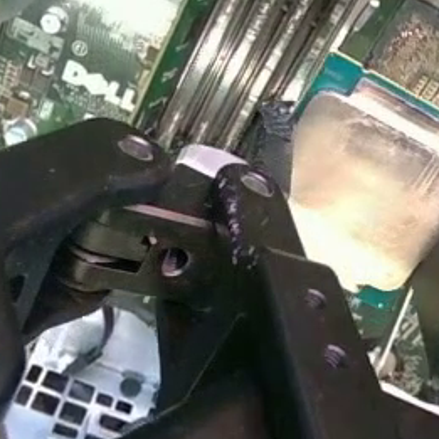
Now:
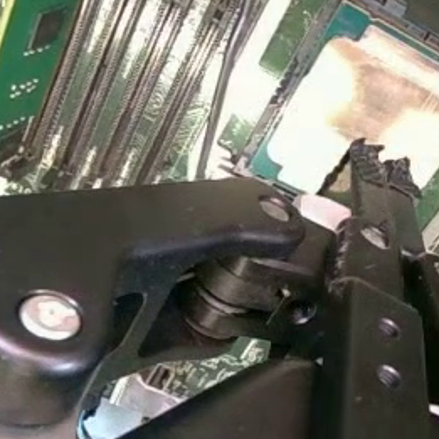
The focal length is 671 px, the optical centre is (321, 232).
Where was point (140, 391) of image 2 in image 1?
hidden
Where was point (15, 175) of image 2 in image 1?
hidden
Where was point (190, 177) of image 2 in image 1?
hidden
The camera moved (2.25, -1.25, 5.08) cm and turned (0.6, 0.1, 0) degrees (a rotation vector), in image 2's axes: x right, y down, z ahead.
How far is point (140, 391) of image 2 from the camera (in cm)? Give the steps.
In image 1: hidden, so can't triangulate
Depth ≈ 23.8 cm
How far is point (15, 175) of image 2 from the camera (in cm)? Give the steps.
In image 1: hidden, so can't triangulate
Depth ≈ 18.0 cm
